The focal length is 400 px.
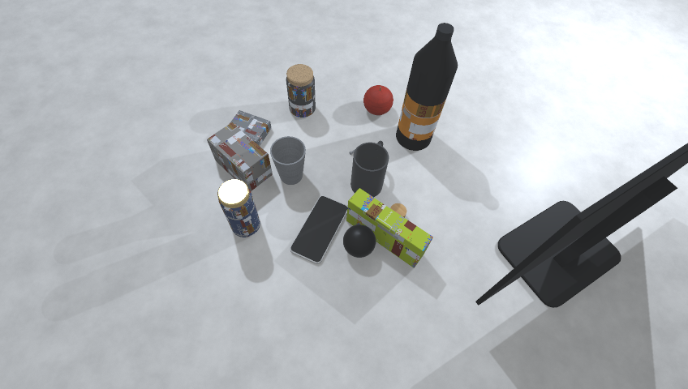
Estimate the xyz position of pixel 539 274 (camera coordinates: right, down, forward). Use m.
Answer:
(0.397, 0.162, 0.812)

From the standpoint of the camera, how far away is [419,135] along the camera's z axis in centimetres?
92.1

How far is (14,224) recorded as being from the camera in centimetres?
83.4

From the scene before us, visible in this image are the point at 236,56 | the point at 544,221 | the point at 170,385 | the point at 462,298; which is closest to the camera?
the point at 170,385

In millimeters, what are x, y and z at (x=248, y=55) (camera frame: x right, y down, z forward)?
(-266, -388, 1117)

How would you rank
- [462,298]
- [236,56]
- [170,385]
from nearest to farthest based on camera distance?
[170,385] < [462,298] < [236,56]

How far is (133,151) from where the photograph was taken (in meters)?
0.939

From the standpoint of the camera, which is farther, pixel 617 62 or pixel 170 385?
pixel 617 62

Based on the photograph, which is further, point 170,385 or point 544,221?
point 544,221

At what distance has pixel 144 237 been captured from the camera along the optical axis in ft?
2.723

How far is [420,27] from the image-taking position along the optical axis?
3.954 ft

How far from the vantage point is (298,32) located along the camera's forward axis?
1.173 metres

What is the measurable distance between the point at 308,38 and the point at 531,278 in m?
0.863

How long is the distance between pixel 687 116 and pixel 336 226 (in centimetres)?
99.1

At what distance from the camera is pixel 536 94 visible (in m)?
1.083

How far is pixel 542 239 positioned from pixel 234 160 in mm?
672

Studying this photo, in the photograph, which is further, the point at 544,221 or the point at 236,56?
the point at 236,56

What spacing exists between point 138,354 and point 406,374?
1.576ft

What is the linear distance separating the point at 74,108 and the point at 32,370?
0.616 metres

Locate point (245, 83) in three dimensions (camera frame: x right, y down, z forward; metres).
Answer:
(-0.262, -0.296, 1.063)

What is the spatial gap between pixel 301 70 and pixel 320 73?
17.6 centimetres

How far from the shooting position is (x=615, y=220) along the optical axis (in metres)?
0.659

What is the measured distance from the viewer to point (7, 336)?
0.724 m
